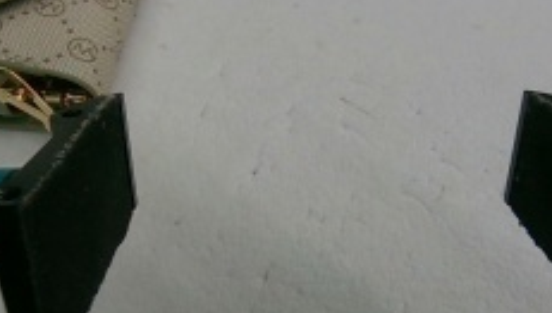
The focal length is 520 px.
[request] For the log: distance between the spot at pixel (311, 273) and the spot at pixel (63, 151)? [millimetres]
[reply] 80 millimetres.
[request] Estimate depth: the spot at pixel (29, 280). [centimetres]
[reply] 7 centimetres.
